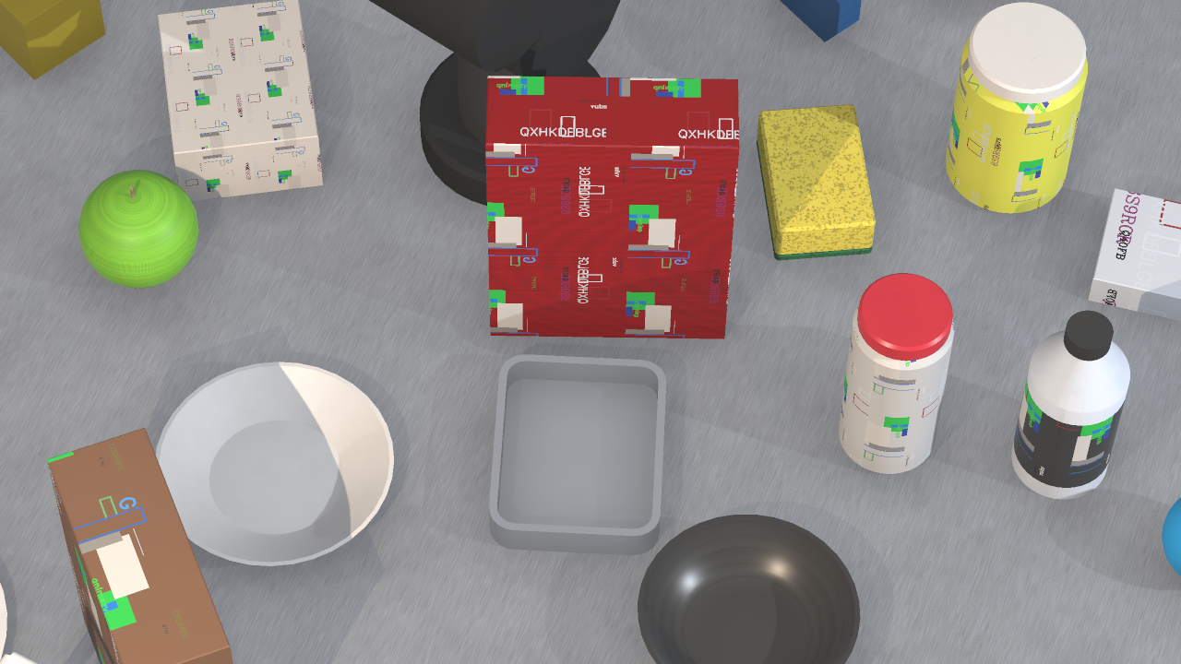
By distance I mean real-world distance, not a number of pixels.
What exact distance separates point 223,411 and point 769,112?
441 millimetres

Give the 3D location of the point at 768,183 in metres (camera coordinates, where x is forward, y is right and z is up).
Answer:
(2.396, 0.124, 0.103)

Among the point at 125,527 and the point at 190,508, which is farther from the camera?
the point at 190,508

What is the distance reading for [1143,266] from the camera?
7.739 feet

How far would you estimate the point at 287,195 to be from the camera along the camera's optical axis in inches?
95.22

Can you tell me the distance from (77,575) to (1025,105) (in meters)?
0.705

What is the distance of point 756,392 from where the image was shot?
91.79 inches

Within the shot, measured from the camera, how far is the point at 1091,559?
2262mm

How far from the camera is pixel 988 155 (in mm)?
2362

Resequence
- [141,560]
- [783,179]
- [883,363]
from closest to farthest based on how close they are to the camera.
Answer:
[141,560] → [883,363] → [783,179]

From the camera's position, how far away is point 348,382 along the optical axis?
7.564 ft

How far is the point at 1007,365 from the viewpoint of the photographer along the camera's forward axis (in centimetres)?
234.6

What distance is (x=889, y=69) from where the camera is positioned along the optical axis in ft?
8.158

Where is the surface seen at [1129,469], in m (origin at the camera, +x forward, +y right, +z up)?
(2.300, 0.361, -0.092)

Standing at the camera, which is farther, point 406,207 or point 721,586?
point 406,207

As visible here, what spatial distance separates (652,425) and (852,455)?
5.36 inches

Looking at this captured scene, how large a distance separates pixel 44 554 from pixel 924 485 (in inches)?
22.98
